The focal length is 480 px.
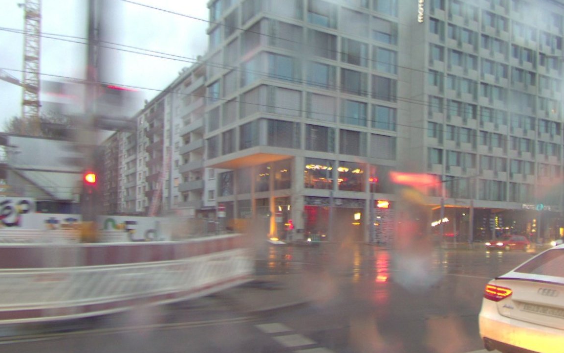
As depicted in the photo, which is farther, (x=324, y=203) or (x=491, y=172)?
(x=491, y=172)

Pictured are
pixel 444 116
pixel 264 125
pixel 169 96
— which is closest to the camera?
pixel 169 96

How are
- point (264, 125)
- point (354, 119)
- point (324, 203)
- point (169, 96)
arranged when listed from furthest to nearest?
point (354, 119)
point (264, 125)
point (324, 203)
point (169, 96)

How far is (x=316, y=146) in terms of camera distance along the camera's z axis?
49.3 meters

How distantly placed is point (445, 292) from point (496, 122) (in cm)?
6243

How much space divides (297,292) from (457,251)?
424cm

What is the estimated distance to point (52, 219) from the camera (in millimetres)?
5977

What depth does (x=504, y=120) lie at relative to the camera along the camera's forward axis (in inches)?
2447

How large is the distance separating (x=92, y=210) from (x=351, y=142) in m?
46.4

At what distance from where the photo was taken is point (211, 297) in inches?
335

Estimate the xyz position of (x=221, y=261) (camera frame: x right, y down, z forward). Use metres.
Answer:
(-1.10, 1.46, 8.52)

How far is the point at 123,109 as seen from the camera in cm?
673

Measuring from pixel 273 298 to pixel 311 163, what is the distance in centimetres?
3454

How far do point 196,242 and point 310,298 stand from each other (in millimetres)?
2220

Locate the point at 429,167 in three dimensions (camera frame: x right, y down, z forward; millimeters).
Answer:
(16475, -968, 54832)

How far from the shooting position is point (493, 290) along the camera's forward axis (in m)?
4.25

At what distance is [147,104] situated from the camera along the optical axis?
7.04m

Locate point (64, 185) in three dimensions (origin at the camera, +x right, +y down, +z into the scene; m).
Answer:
(-2.84, 0.11, 6.20)

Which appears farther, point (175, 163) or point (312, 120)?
point (312, 120)

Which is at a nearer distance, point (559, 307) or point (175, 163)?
point (559, 307)

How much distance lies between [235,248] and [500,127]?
5997cm

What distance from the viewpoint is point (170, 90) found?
23.8 feet

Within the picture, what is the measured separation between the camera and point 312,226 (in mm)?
41949
